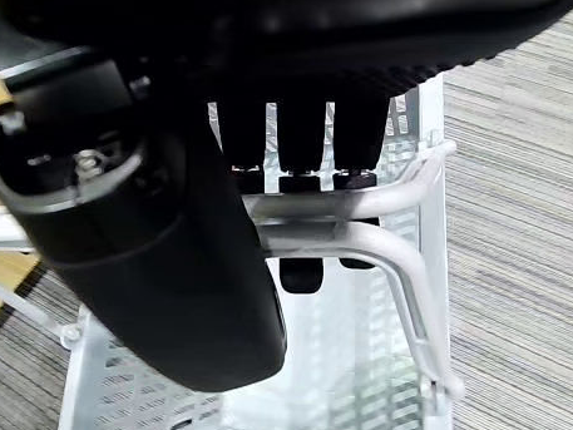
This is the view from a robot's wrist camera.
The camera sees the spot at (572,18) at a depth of 1057 mm.
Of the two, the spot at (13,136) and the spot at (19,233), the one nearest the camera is the spot at (13,136).
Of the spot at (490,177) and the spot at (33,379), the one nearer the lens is the spot at (33,379).
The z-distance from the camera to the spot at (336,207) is 97 mm.
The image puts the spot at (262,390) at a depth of 384 mm.
